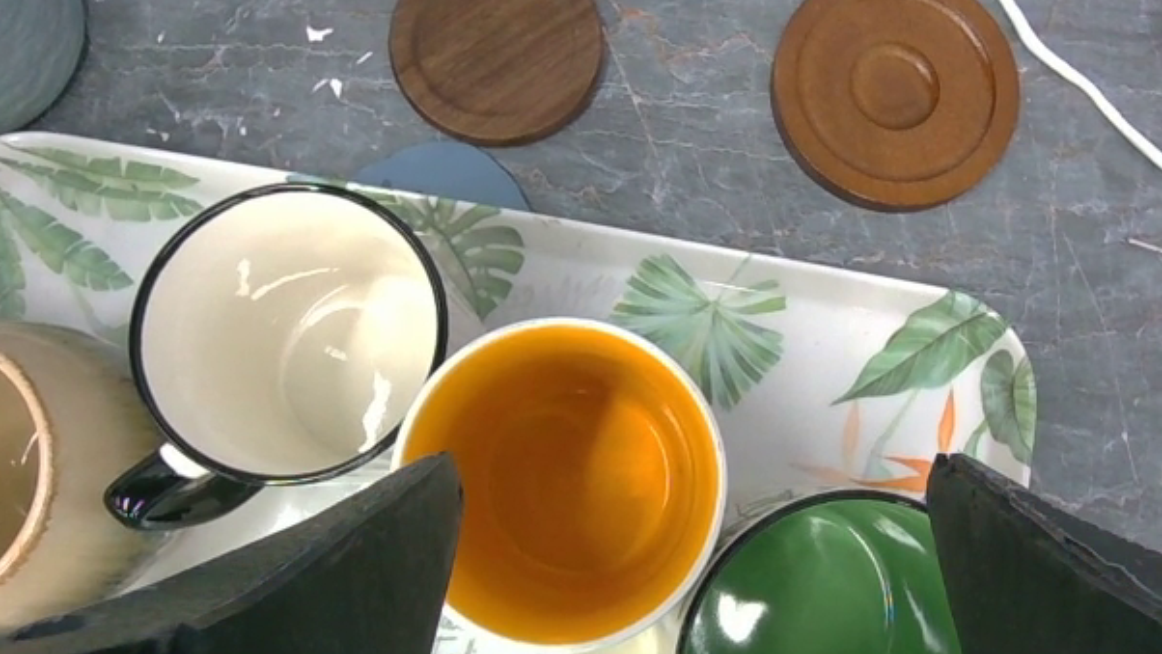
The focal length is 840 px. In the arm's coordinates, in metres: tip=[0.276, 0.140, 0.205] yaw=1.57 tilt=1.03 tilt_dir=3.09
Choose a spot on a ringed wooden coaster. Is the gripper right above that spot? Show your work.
Ringed wooden coaster: pixel (894, 85)
Going straight down, the gripper lands at: (665, 479)
Gap right in the picture ≈ 0.102 m
Gap up in the picture ≈ 0.173 m
Picture right, in the arm's axes = (cos(yaw), sin(yaw)) = (cos(1.57), sin(1.57)) = (0.001, 1.000)
Picture up, in the arm's axes = (-sin(yaw), cos(yaw)) = (-1.000, 0.001)
Move = gap right · picture right + gap up · picture up = 0.102 · (0.001, 1.000) + 0.173 · (-1.000, 0.001) = (-0.173, 0.102) m
Goal = tip + move = (0.276, 0.140) + (-0.173, 0.102) = (0.103, 0.242) m
Length of the move = √((-0.173)² + 0.102²) = 0.201 m
Lined up (within 0.02 m)? 0.201 ≥ 0.02, so no
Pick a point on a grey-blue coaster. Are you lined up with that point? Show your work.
Grey-blue coaster: pixel (446, 178)
Going straight down, the gripper lands at: (665, 479)
Gap right in the picture ≈ -0.090 m
Gap up in the picture ≈ 0.126 m
Picture right, in the arm's axes = (cos(yaw), sin(yaw)) = (cos(1.57), sin(1.57)) = (0.001, 1.000)
Picture up, in the arm's axes = (-sin(yaw), cos(yaw)) = (-1.000, 0.001)
Move = gap right · picture right + gap up · picture up = -0.090 · (0.001, 1.000) + 0.126 · (-1.000, 0.001) = (-0.126, -0.090) m
Goal = tip + move = (0.276, 0.140) + (-0.126, -0.090) = (0.150, 0.050) m
Length of the move = √((-0.126)² + (-0.090)²) = 0.155 m
Lined up (within 0.02 m)? 0.155 ≥ 0.02, so no
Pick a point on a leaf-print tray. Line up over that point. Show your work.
Leaf-print tray: pixel (813, 346)
Going straight down, the gripper lands at: (665, 479)
Gap right in the picture ≈ 0.065 m
Gap up in the picture ≈ 0.057 m
Picture right, in the arm's axes = (cos(yaw), sin(yaw)) = (cos(1.57), sin(1.57)) = (0.001, 1.000)
Picture up, in the arm's axes = (-sin(yaw), cos(yaw)) = (-1.000, 0.001)
Move = gap right · picture right + gap up · picture up = 0.065 · (0.001, 1.000) + 0.057 · (-1.000, 0.001) = (-0.057, 0.065) m
Goal = tip + move = (0.276, 0.140) + (-0.057, 0.065) = (0.219, 0.205) m
Length of the move = √((-0.057)² + 0.065²) = 0.086 m
Lined up already (within 0.02 m)? 0.086 ≥ 0.02, so no
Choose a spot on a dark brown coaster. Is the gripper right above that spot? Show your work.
Dark brown coaster: pixel (497, 41)
Going straight down, the gripper lands at: (665, 479)
Gap right in the picture ≈ -0.070 m
Gap up in the picture ≈ 0.186 m
Picture right, in the arm's axes = (cos(yaw), sin(yaw)) = (cos(1.57), sin(1.57)) = (0.001, 1.000)
Picture up, in the arm's axes = (-sin(yaw), cos(yaw)) = (-1.000, 0.001)
Move = gap right · picture right + gap up · picture up = -0.070 · (0.001, 1.000) + 0.186 · (-1.000, 0.001) = (-0.186, -0.070) m
Goal = tip + move = (0.276, 0.140) + (-0.186, -0.070) = (0.090, 0.070) m
Length of the move = √((-0.186)² + (-0.070)²) = 0.199 m
Lined up (within 0.02 m)? 0.199 ≥ 0.02, so no
